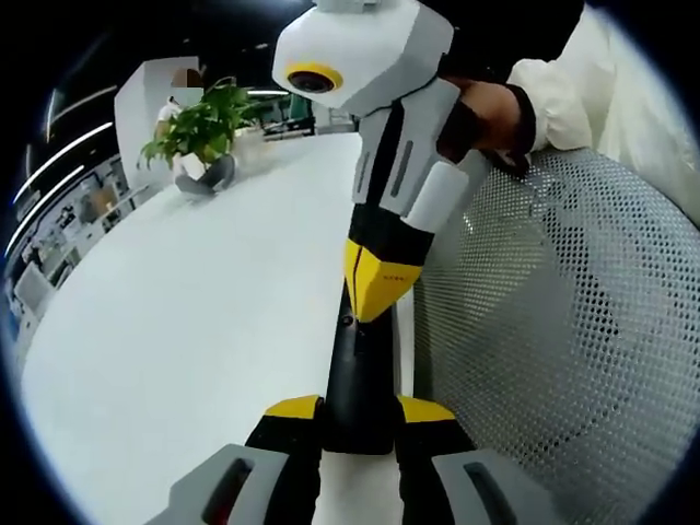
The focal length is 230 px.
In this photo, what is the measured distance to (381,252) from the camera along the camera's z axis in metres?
0.10

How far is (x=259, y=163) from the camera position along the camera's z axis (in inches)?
20.97

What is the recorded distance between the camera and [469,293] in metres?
0.15

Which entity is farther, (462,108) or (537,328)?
(537,328)

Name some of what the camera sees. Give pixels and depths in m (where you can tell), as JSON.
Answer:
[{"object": "slim black remote control", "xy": [352, 366], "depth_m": 0.116}, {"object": "white table", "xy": [197, 328], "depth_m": 0.165}, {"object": "white mesh chair", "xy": [570, 328]}, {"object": "potted plant", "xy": [201, 123], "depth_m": 0.364}]

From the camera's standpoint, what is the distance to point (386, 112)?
10.0 cm

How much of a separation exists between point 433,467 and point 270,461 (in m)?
0.05

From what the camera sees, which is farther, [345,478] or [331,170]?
[331,170]

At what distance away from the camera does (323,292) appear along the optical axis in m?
0.20

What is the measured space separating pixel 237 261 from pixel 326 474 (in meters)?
0.23

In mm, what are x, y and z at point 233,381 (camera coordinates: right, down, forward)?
(-89, 69, 132)

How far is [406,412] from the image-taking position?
0.286 feet

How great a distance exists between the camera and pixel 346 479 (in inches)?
3.50

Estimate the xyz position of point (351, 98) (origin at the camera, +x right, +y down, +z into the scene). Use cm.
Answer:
(-0.6, -9.5, 9.3)

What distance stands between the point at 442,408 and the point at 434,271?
13.0 centimetres

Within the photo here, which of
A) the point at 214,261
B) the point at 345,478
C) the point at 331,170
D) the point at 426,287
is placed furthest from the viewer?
the point at 331,170

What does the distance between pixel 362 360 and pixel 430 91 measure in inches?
5.31

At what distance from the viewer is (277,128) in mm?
1400
